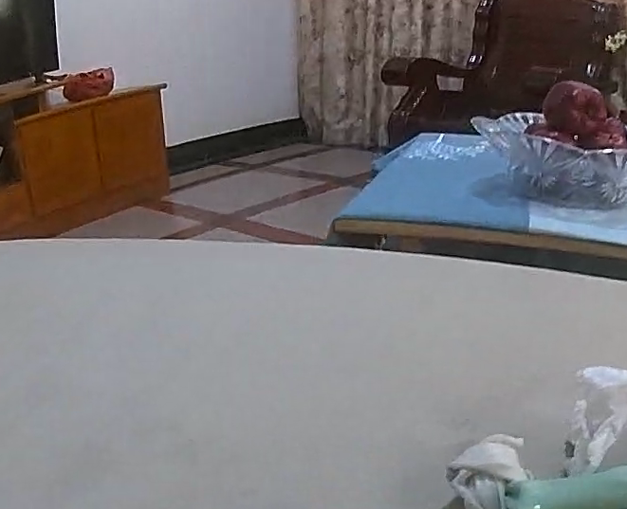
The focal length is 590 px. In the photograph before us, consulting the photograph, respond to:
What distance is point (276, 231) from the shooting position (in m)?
2.286

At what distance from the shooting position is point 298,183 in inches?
118.91

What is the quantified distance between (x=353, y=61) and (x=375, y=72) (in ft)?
0.660

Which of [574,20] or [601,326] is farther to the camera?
[574,20]

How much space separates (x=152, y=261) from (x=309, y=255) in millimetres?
163

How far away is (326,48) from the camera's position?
3833 mm

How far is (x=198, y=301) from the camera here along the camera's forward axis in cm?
47.6

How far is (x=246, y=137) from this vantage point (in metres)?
3.860

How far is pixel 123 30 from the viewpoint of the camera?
303.1cm

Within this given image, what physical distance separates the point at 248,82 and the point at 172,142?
0.696m

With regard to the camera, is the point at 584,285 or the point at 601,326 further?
the point at 584,285

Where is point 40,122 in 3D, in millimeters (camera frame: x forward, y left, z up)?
(2503, 1285, 679)

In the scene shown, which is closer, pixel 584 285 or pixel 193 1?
pixel 584 285

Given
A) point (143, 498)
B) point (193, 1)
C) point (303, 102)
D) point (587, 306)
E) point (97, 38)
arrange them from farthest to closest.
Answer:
point (303, 102)
point (193, 1)
point (97, 38)
point (587, 306)
point (143, 498)

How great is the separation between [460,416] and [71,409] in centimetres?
24.3

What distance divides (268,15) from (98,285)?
364.1 centimetres

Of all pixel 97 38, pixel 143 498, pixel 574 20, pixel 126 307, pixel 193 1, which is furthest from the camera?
pixel 193 1

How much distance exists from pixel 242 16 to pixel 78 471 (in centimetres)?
375.5

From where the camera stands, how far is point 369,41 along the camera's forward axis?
3569mm

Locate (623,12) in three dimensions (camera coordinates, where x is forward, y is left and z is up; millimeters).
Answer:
(2333, -1372, 1242)

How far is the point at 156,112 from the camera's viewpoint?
2.962 m

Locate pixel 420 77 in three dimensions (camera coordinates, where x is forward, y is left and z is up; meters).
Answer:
(2.534, -0.450, 0.817)

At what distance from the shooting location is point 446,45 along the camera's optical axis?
3188 mm
